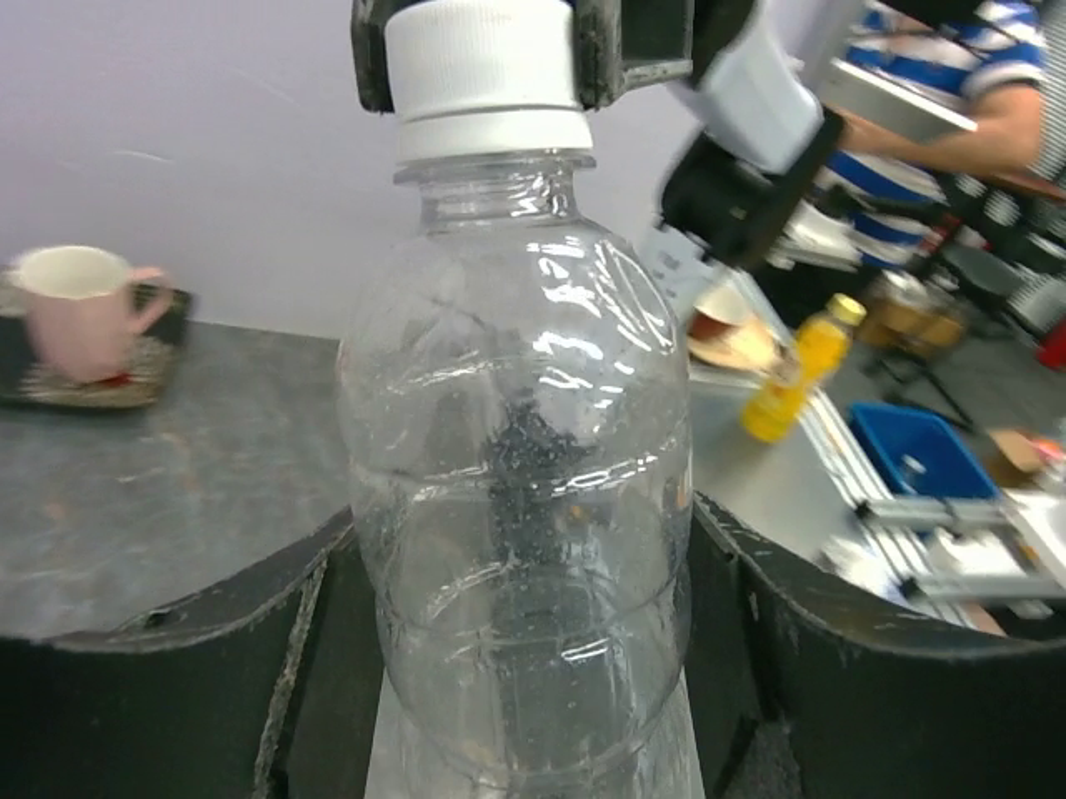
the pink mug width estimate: 5.3 inches
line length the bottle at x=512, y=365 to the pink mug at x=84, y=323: 25.0 inches
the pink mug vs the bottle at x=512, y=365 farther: The pink mug
